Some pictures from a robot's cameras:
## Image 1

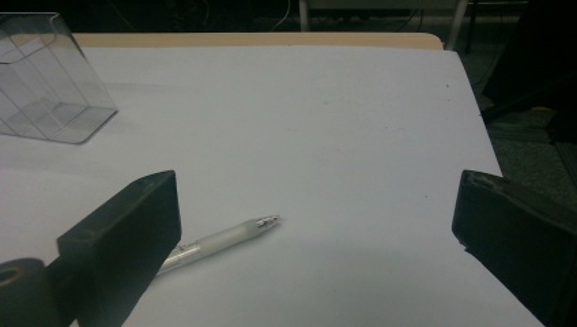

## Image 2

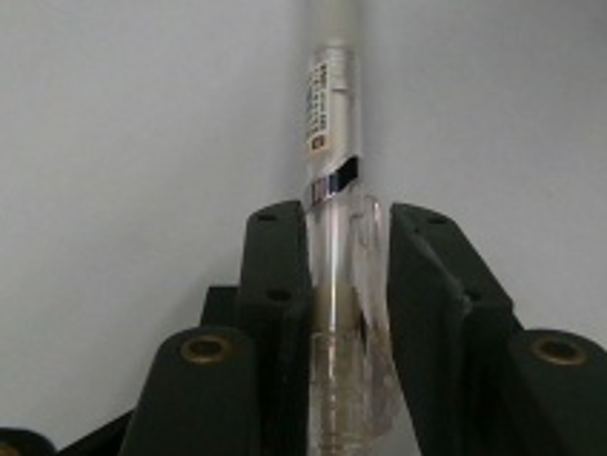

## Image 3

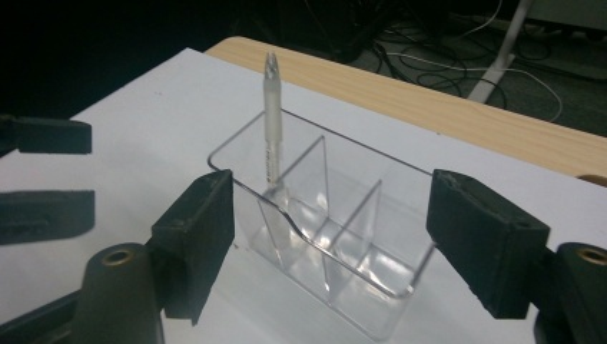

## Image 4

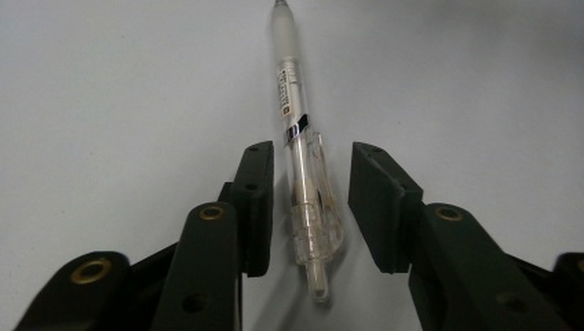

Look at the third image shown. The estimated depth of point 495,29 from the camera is 164cm.
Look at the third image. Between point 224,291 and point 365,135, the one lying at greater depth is point 365,135.
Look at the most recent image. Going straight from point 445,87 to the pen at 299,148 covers 9cm.
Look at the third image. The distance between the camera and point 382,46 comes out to 160cm.
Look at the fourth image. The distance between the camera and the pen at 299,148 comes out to 10cm.
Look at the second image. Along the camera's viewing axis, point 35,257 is 12cm out.
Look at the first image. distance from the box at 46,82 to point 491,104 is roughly 136cm
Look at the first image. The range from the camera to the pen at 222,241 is 19cm.
